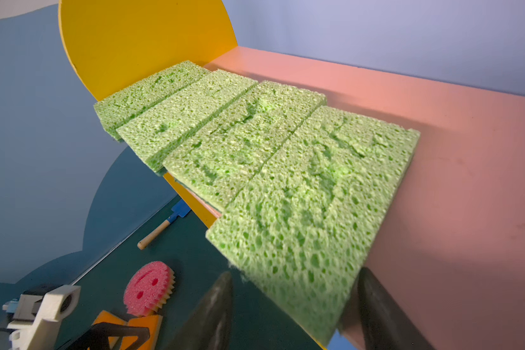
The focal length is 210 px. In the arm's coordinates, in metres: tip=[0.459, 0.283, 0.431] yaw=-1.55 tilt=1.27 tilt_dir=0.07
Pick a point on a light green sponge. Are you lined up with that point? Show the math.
Light green sponge: at (294, 231)
Spot straight below the gripper: (288, 280)
Error right in the image ≈ 0.004 m
Error up in the image ≈ 0.017 m
Image right, in the arm's axes = (cos(yaw), sin(yaw)) = (cos(-1.55), sin(-1.55)) = (0.021, -1.000)
Image up, in the arm's axes = (-sin(yaw), cos(yaw)) = (1.000, 0.021)
Move = error right × image right + error up × image up = 0.004 × (0.021, -1.000) + 0.017 × (1.000, 0.021) = (0.017, -0.004) m
Goal = tip + move = (0.459, 0.283) + (0.017, -0.004) = (0.476, 0.279) m
Length of the move = √(0.017² + (-0.004)²) = 0.017 m
Lined up (within 0.02 m)? 0.017 < 0.02, so yes
